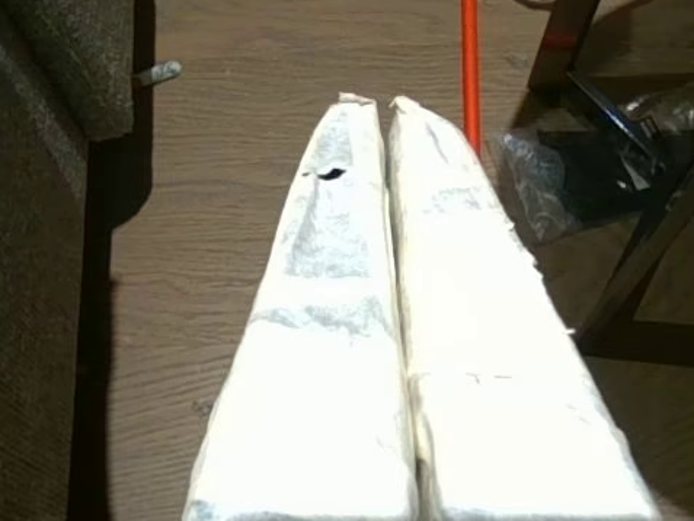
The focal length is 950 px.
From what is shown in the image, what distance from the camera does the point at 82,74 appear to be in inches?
24.40

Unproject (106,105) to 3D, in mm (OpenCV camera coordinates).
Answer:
(-175, -113, 672)

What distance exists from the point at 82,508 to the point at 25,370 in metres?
0.25

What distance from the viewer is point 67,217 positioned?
66.4 cm

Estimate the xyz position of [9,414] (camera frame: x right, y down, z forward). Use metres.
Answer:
(-0.198, 0.089, 0.553)

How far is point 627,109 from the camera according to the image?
2.944 ft

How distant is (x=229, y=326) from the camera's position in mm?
845

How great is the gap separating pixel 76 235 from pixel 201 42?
0.34 m

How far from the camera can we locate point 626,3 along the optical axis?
942mm

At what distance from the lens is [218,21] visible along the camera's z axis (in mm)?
966

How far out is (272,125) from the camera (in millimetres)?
918

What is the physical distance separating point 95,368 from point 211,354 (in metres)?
0.10

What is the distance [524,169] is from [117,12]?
41.1 cm

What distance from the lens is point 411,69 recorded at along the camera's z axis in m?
0.94

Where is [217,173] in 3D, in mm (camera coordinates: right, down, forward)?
(-126, -84, 899)

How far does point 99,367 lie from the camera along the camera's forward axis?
0.83 metres
